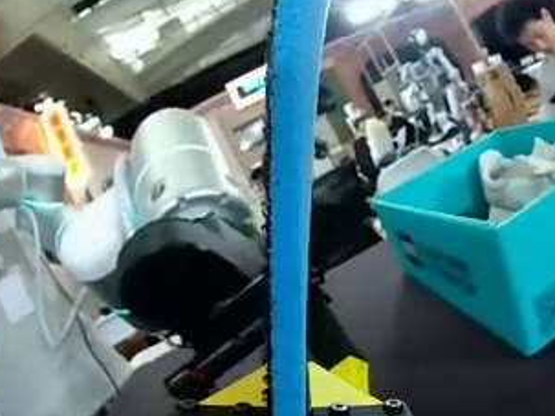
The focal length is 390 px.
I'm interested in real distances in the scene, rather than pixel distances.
### Find the distance between pixel (365, 240) and pixel (257, 59).
19.9 ft

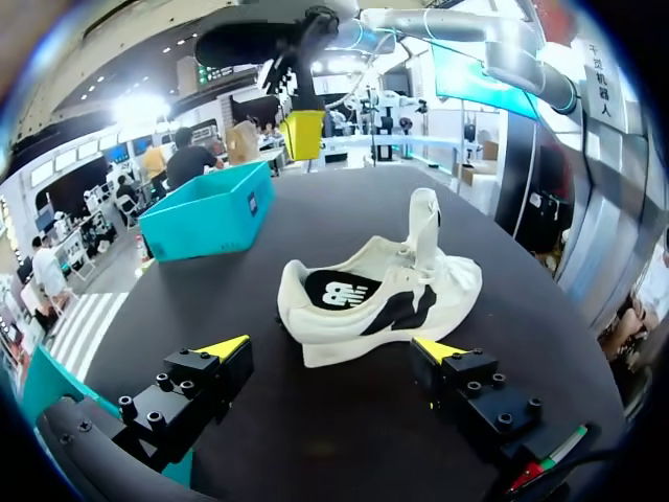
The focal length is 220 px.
### Find the distance between pixel (396, 348) and pixel (330, 126).
16.5 ft

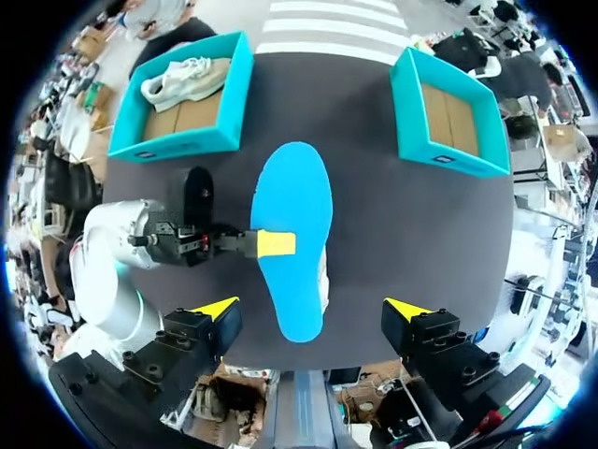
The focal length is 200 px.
### Find the distance between pixel (341, 123) and pixel (203, 181).
1.2 ft

